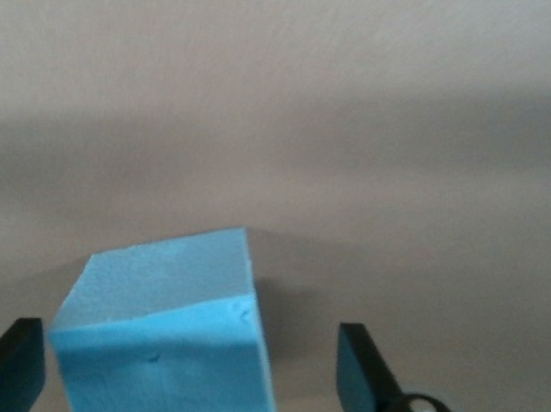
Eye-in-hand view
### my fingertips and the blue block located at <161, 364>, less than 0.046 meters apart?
yes

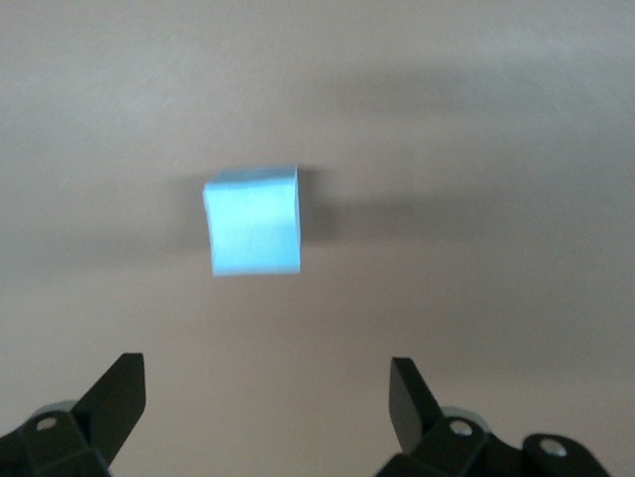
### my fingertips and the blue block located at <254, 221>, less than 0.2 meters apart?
yes

